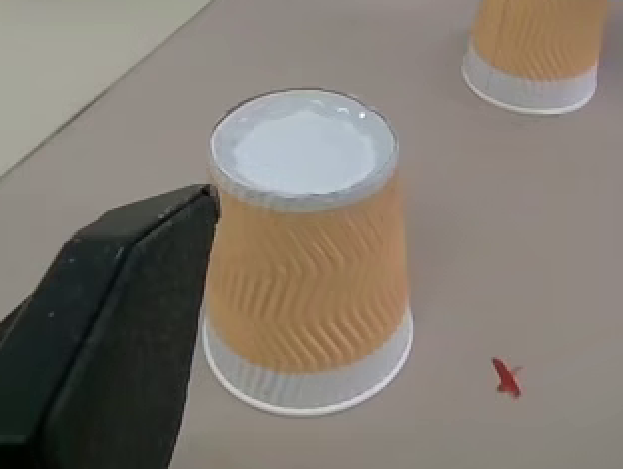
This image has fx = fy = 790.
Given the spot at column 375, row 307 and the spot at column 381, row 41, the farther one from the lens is the spot at column 381, row 41.
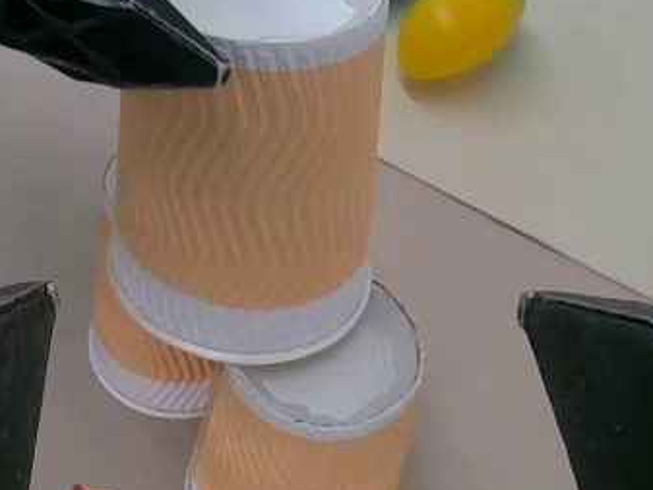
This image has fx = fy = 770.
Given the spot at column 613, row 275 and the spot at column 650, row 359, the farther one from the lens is the spot at column 613, row 275.
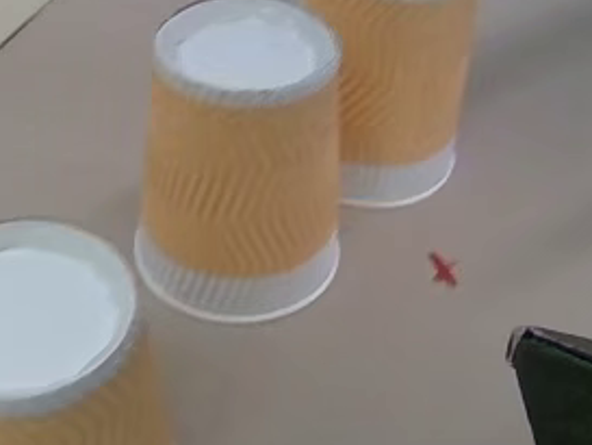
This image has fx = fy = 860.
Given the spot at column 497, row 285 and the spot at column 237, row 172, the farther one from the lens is the spot at column 497, row 285.
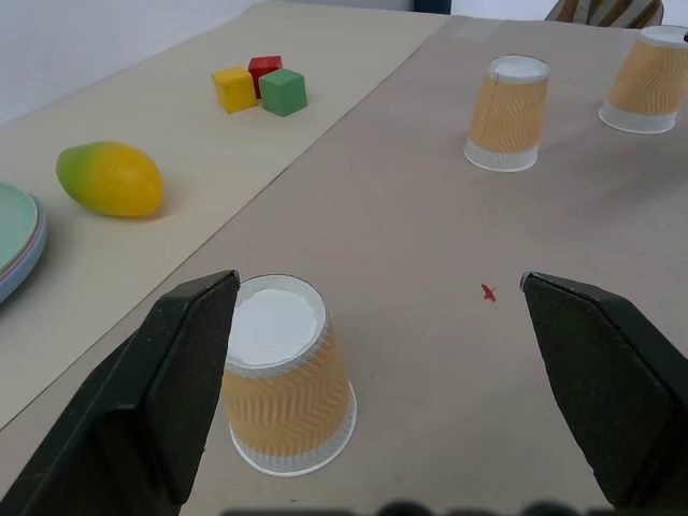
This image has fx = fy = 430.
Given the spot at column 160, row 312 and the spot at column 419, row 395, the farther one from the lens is the spot at column 419, row 395.
